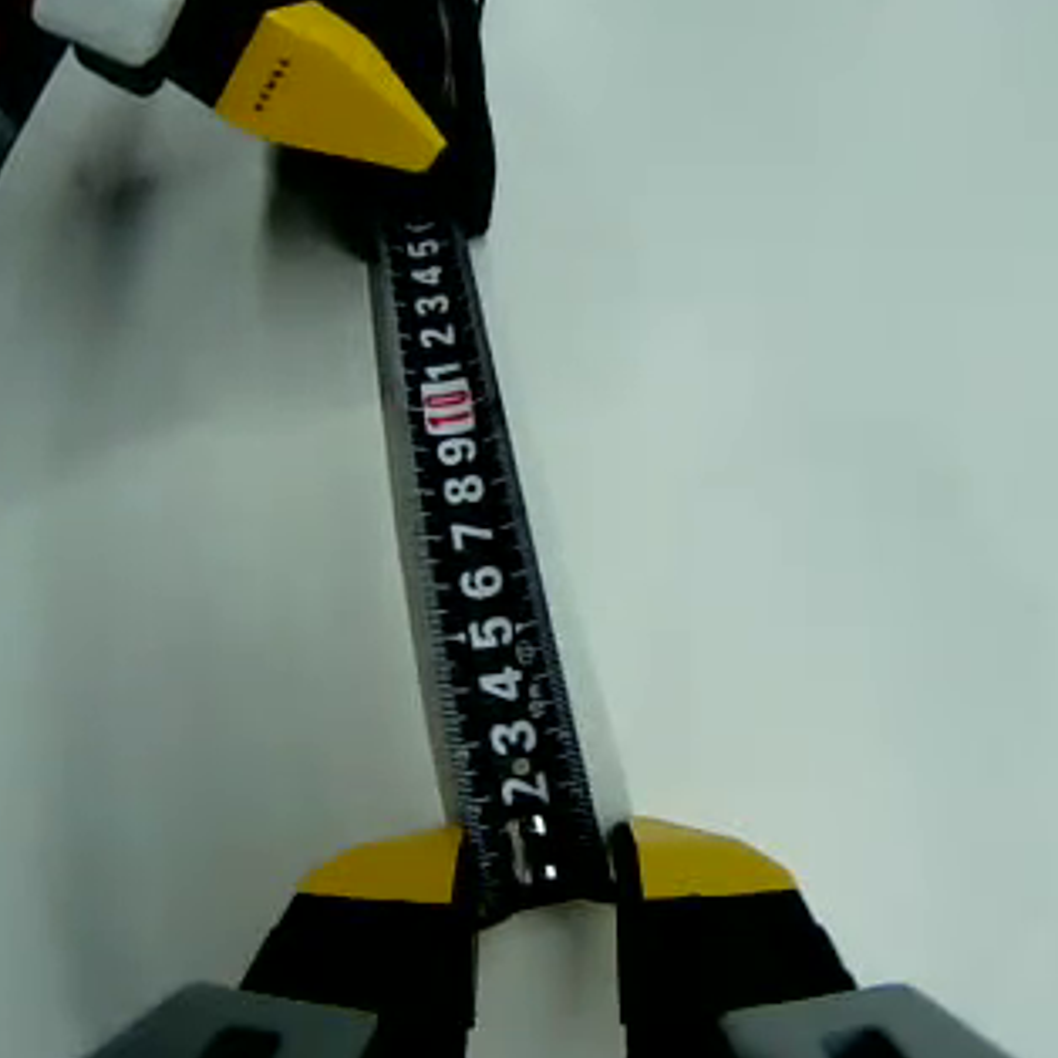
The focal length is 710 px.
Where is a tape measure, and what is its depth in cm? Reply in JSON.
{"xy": [507, 726], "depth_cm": 12.1}
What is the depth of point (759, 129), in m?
0.216
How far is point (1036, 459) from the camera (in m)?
0.163
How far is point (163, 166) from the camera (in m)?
0.212
